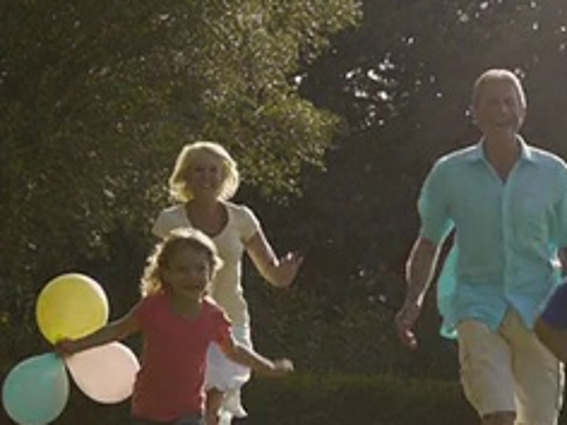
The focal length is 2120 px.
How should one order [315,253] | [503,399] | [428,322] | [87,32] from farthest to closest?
[315,253] → [428,322] → [87,32] → [503,399]

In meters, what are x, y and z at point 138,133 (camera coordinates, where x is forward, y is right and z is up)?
(30.82, -2.09, 1.14)

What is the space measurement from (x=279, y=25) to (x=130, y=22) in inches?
267

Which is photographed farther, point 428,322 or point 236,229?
point 428,322

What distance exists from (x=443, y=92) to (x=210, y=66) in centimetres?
2962

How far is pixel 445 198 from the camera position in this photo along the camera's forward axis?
37.3 feet

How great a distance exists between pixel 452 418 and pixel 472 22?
103 feet

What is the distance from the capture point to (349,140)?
5876 centimetres

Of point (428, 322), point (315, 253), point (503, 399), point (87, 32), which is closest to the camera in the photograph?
point (503, 399)

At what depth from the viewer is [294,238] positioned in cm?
5634

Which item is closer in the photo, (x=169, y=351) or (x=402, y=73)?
(x=169, y=351)

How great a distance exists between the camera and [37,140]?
2884 cm

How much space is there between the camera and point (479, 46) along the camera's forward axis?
6088 cm

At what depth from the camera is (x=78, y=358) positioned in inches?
494

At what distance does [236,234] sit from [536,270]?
8.11 ft

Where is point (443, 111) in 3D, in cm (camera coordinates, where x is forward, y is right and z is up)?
(5973, 450, 285)

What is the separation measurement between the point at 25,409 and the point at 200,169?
195 centimetres

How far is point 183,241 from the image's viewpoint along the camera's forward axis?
1142cm

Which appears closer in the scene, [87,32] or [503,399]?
[503,399]

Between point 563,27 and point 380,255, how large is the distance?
37.1 feet

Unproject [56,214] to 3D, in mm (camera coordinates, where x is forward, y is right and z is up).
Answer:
(30099, -3184, -36)

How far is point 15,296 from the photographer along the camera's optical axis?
125 ft

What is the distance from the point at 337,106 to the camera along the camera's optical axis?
58.6 meters
